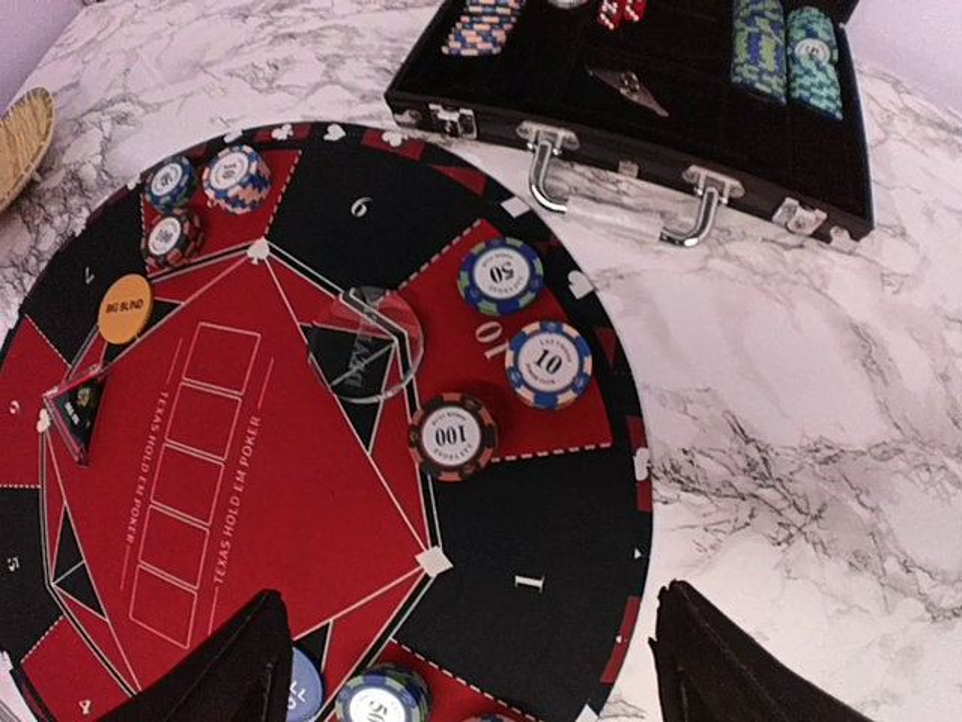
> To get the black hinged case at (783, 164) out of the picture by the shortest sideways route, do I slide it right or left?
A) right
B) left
A) right
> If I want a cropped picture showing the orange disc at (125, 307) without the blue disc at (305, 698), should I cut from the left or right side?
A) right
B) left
A) right
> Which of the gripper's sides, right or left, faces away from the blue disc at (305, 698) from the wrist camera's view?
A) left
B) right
B) right
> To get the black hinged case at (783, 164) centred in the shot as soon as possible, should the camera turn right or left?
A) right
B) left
A) right
